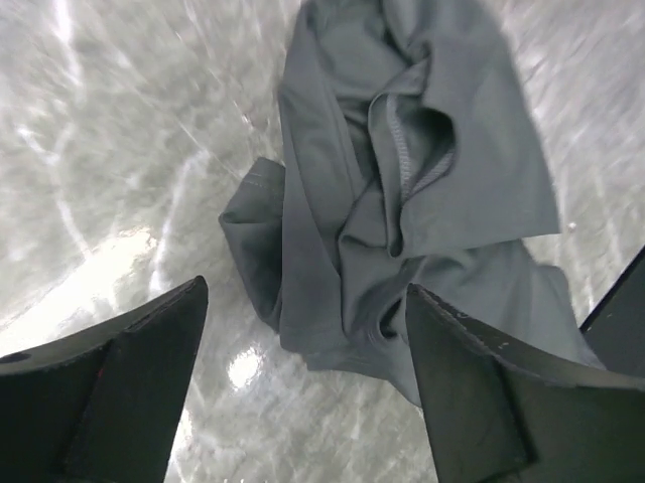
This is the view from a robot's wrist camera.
[request] how far away is point 510,293 from point 294,193
Use cm. Return JSON.
[reply] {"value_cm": 17.7}
[request] Checking: how far is point 333,350 from point 506,79 (cm)? Return JSON.
[reply] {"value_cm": 21.2}
[request] how far away is point 466,71 from point 148,84
Use cm. Return JSON.
[reply] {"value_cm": 20.1}
